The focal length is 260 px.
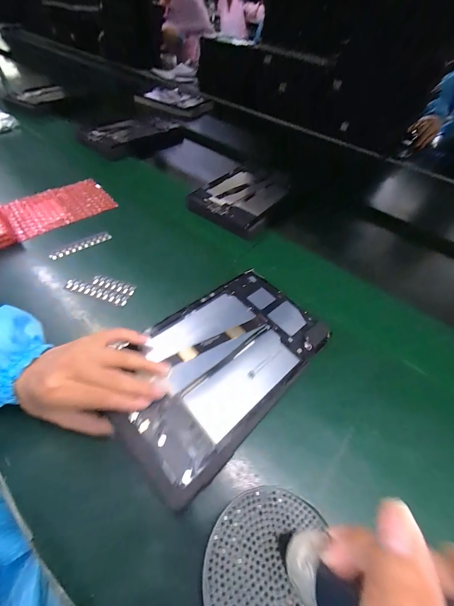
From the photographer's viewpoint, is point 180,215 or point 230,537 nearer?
point 230,537

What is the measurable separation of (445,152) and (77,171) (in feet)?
3.776

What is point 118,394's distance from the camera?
9.14 inches

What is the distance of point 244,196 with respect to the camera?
0.528 m

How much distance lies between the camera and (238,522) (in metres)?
0.227

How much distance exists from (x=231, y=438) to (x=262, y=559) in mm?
95

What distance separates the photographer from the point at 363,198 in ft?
2.978

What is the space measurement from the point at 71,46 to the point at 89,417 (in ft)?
6.981

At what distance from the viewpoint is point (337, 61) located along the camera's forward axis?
0.813 meters

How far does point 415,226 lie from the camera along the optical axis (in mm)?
970

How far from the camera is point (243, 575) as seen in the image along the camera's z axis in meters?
0.208

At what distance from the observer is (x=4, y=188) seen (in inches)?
29.34

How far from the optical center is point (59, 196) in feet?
1.608

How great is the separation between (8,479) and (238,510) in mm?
219

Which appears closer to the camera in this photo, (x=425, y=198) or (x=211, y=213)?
(x=211, y=213)

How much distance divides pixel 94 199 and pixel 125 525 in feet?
1.660

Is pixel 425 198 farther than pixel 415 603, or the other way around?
pixel 425 198

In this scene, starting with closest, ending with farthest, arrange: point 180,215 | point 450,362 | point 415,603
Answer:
point 415,603 < point 450,362 < point 180,215

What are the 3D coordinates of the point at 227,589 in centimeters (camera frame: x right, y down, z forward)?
(0.0, 22.7, 20.3)

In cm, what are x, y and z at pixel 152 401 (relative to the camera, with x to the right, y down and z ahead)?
(-7.1, 9.4, 24.2)

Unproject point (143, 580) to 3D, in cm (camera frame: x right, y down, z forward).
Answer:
(-6.8, 22.4, 20.7)

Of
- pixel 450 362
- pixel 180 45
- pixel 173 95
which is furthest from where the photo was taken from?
pixel 180 45

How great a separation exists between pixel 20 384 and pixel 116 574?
0.179 meters
